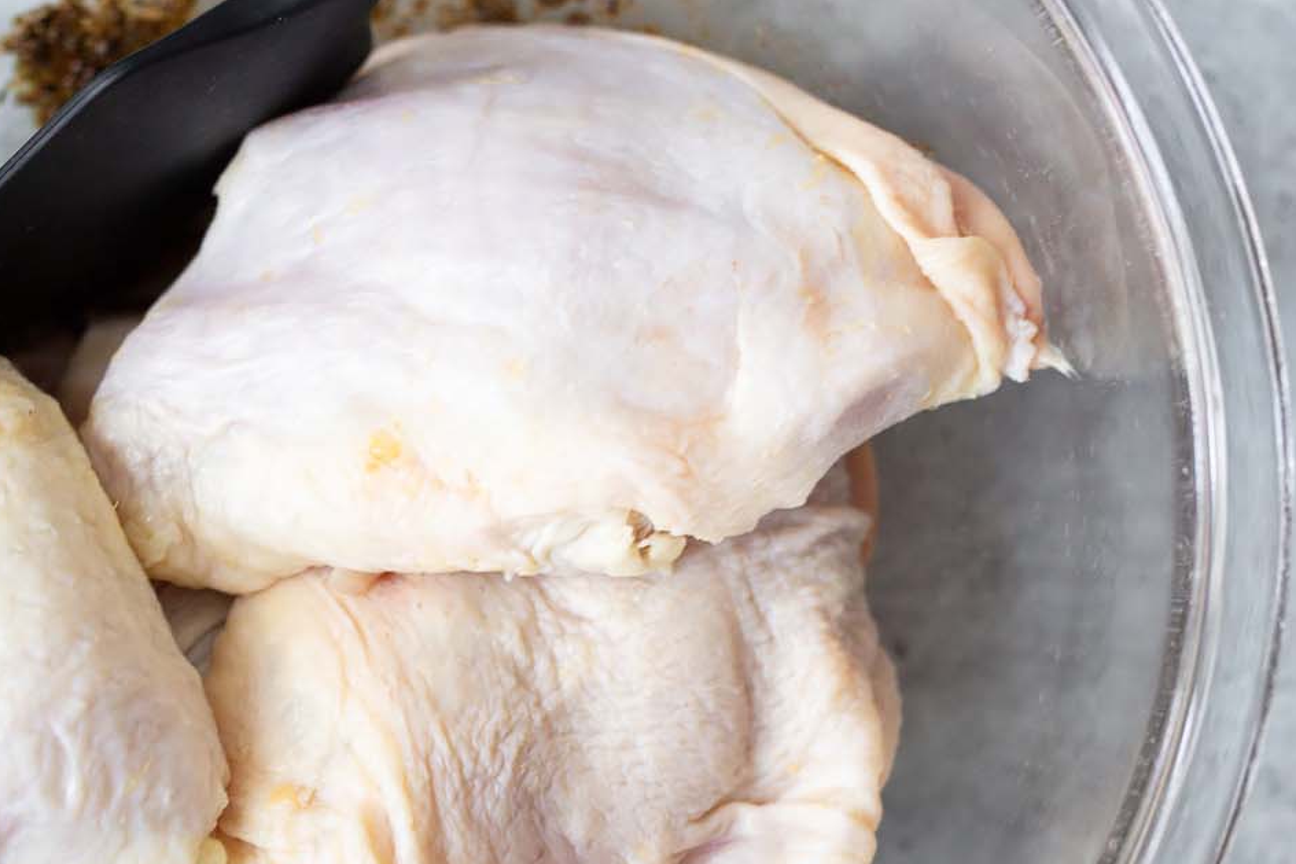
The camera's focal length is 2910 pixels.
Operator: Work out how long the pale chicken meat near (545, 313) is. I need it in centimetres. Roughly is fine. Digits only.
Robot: 13
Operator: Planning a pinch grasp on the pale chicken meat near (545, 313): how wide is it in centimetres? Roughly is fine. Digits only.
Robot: 7
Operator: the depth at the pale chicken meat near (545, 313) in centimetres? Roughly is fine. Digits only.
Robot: 39
